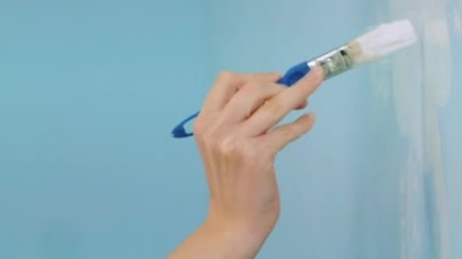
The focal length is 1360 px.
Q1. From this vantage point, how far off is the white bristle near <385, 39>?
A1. 1.039 m.

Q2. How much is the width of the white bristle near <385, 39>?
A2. 0.023 m.

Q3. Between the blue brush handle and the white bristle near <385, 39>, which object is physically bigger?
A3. The blue brush handle.

